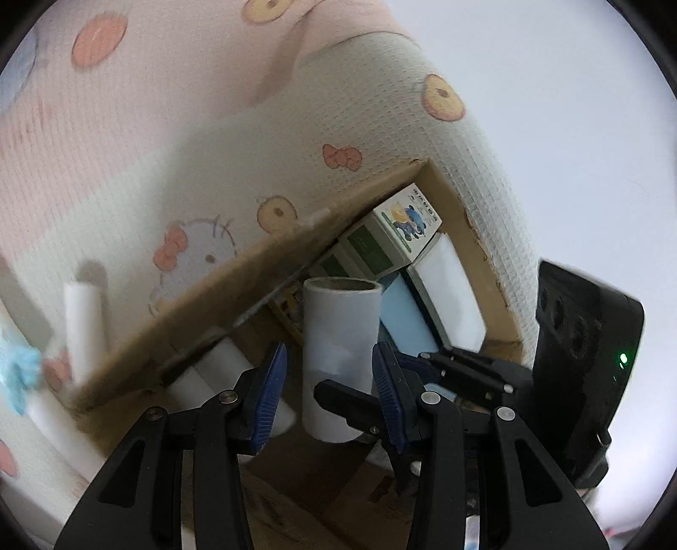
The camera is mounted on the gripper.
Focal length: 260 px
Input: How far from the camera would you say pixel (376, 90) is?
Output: Approximately 0.213 m.
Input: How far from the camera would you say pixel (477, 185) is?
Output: Approximately 0.231 m.
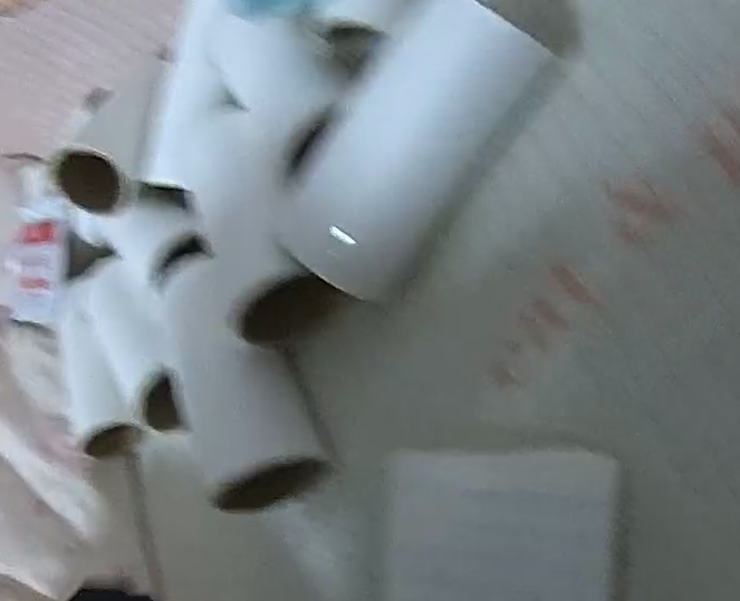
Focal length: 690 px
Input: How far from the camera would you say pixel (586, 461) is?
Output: Approximately 0.172 m.
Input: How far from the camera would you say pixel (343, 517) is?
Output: Approximately 0.240 m.
